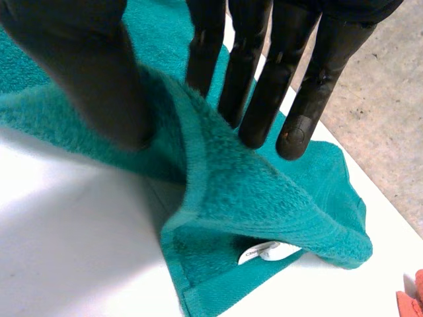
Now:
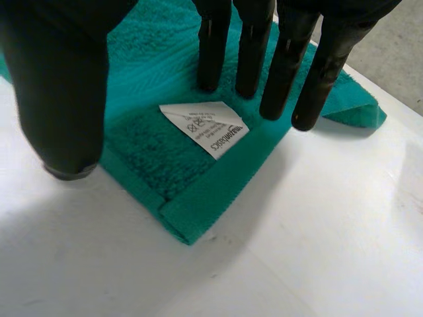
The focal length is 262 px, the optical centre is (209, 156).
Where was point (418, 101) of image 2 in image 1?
[395, 196]
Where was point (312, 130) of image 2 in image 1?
hidden
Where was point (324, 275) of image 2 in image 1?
out of view
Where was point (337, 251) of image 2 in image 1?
out of view
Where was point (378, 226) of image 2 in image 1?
out of view
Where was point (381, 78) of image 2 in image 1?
[368, 168]
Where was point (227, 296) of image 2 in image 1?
out of view
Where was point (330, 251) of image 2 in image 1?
out of view
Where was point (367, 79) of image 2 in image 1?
[357, 165]
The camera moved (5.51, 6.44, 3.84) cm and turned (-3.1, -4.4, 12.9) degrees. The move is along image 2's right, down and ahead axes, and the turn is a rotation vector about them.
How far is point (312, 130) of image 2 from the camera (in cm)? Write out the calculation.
Match in image 1: hidden, so can't triangulate
Depth by eye ≈ 22.3 cm
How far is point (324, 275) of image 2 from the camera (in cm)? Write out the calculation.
Match in image 1: out of view, so can't triangulate
Depth by eye ≈ 12.4 cm
